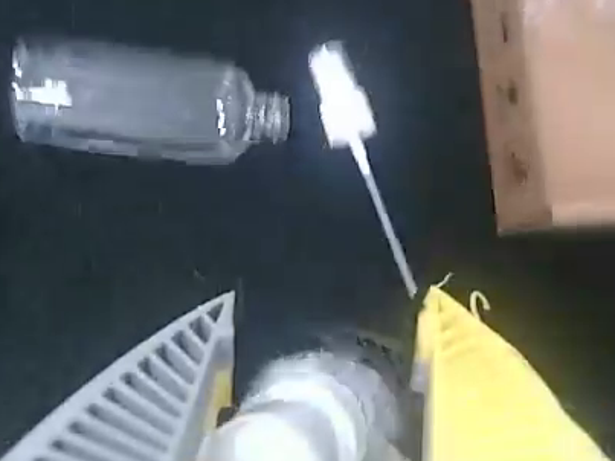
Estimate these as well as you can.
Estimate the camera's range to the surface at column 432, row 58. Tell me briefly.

Somewhere near 34 centimeters.

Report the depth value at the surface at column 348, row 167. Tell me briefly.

It's 33 centimeters away.

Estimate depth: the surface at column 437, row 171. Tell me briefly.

Around 34 centimeters.

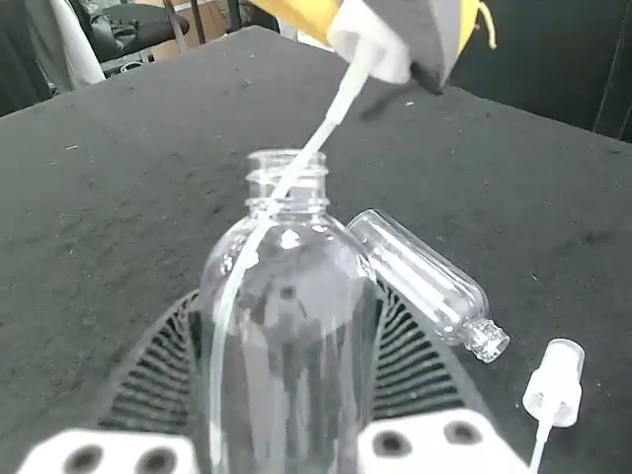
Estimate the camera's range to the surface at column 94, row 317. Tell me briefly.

Somewhere near 29 centimeters.

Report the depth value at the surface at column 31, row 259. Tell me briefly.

It's 34 centimeters away.

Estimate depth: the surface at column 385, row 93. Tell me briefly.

Around 50 centimeters.

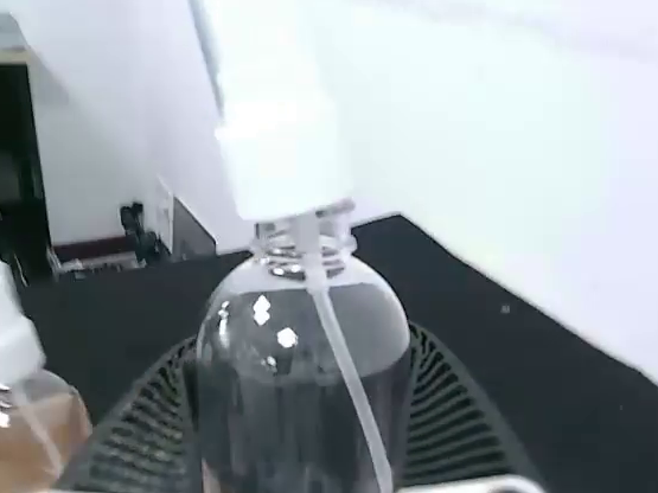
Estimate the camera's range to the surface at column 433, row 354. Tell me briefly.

Somewhere near 11 centimeters.

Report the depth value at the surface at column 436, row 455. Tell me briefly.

It's 9 centimeters away.

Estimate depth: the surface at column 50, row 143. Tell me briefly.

Around 151 centimeters.

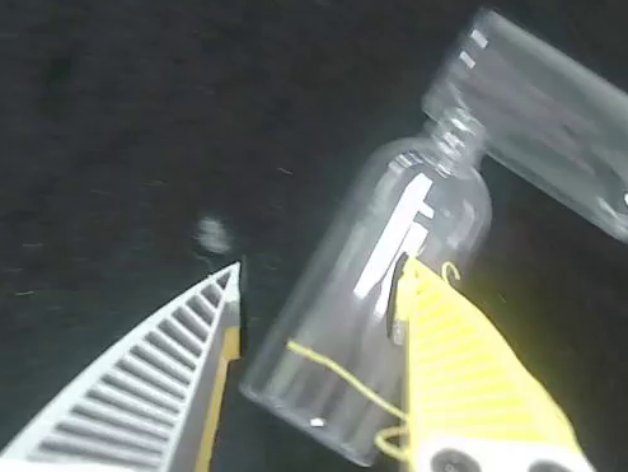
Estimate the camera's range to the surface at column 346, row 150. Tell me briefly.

Somewhere near 21 centimeters.

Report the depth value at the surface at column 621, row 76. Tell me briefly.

It's 24 centimeters away.

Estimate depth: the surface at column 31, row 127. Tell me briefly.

Around 19 centimeters.

